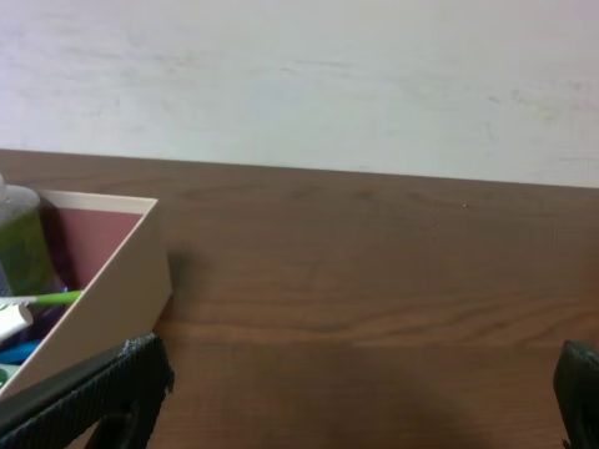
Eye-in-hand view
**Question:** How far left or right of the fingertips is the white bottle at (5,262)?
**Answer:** Estimate: 0.225 m to the left.

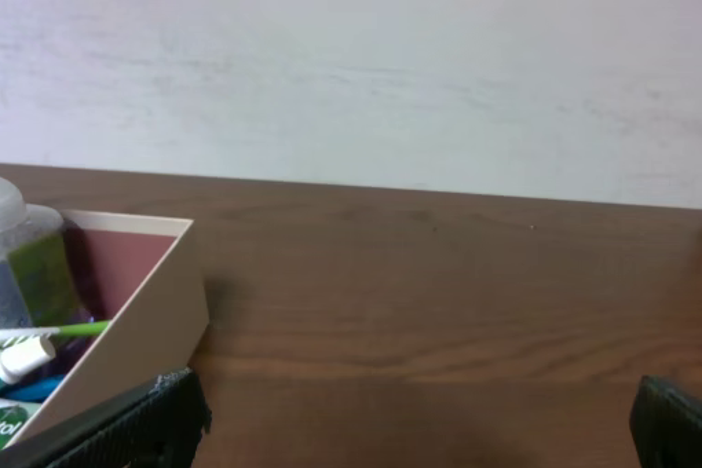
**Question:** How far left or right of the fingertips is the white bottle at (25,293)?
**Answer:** Estimate: 0.226 m to the left.

